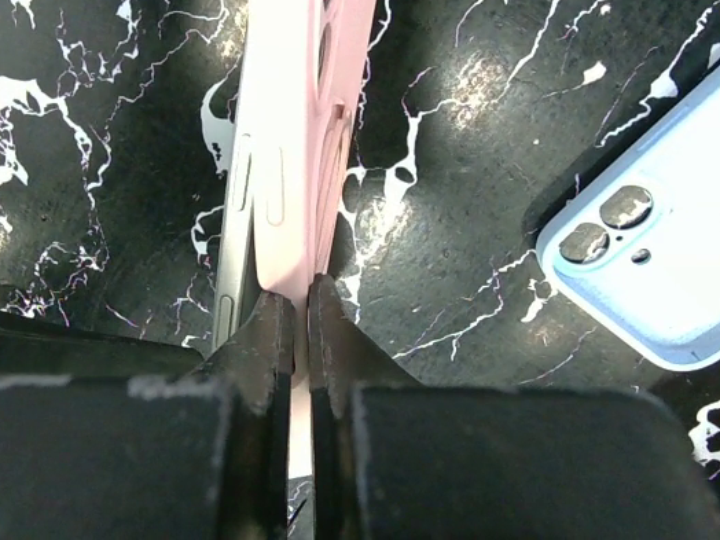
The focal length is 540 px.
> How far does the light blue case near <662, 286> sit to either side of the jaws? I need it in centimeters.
13 cm to the right
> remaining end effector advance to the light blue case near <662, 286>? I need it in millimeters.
18 mm
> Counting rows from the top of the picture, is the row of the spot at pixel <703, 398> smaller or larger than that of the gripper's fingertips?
larger
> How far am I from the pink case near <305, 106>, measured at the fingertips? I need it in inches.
2 in
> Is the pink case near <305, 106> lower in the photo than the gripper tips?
no
